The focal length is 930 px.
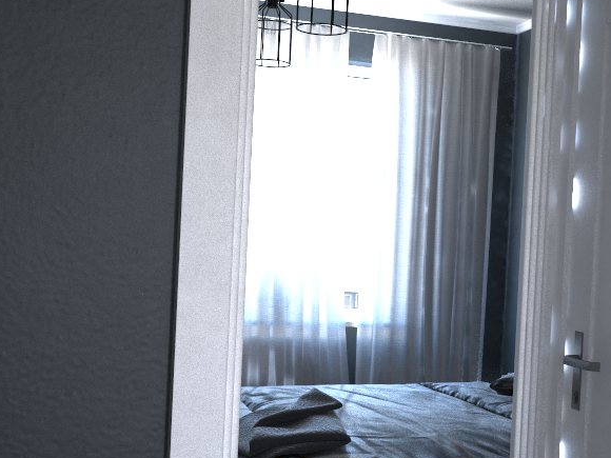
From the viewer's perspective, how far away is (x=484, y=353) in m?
6.71

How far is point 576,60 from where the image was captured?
98.9 inches

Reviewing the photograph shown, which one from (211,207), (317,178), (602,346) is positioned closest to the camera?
(211,207)

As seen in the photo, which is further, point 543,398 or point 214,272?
point 543,398

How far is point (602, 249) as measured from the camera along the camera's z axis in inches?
93.4

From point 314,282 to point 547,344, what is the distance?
3592mm

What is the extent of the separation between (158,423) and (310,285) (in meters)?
4.73

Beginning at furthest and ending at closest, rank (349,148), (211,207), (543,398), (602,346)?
(349,148), (543,398), (602,346), (211,207)

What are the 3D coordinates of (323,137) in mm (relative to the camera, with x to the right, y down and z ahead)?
(125, -604, 6196)

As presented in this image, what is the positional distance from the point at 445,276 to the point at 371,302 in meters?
0.56

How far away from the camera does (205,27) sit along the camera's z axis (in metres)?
1.38

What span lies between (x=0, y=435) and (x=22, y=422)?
0.03 meters

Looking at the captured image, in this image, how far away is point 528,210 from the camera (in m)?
2.58

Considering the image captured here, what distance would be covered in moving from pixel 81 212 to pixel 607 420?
1.52 m

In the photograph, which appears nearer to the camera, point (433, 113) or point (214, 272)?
point (214, 272)

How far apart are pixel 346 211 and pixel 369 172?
501 millimetres

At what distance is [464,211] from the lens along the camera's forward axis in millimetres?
6390

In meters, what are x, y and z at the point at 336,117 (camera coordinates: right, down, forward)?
(0.21, -0.73, 6.16)

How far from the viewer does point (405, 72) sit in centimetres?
627

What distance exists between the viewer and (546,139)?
256cm

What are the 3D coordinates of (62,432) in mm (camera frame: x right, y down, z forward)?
(-346, 291, 1367)

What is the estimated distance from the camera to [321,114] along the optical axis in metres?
6.20

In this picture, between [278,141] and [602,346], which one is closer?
[602,346]
